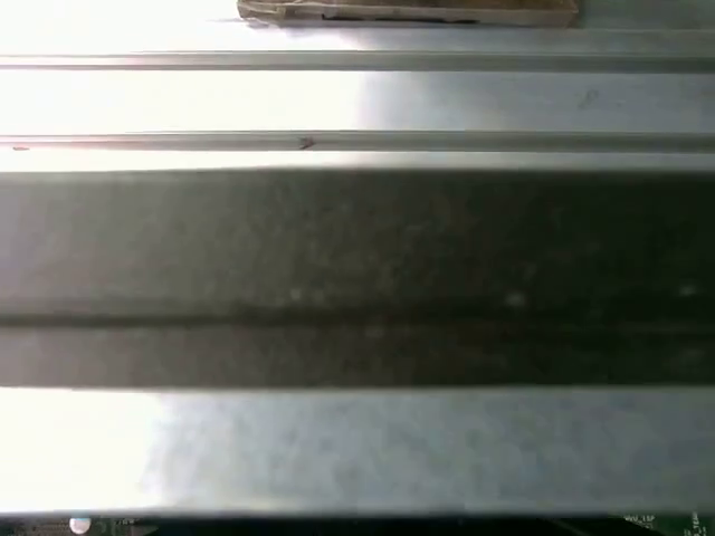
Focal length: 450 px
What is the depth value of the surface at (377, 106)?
206 millimeters

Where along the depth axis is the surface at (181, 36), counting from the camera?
211 millimeters

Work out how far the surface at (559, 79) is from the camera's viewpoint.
208 millimeters

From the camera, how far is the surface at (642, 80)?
208 millimeters

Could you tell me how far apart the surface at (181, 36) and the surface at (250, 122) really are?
56 millimeters

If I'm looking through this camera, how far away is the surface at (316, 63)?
209 millimeters

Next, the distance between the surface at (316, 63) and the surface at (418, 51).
49 millimeters

